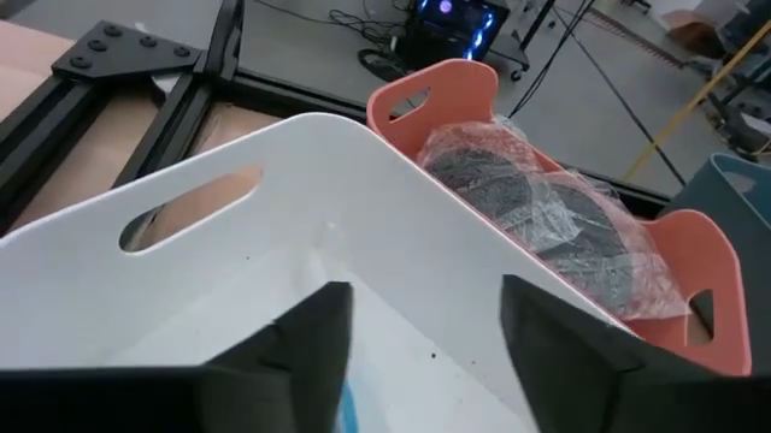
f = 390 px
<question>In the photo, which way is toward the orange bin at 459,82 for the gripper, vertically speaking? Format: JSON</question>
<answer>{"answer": "up"}</answer>
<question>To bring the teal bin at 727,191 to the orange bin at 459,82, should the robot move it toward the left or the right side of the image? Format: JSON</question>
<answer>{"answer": "left"}</answer>
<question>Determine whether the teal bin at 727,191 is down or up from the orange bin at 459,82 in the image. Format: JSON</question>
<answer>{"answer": "down"}</answer>
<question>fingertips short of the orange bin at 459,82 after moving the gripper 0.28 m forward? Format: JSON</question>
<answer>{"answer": false}</answer>
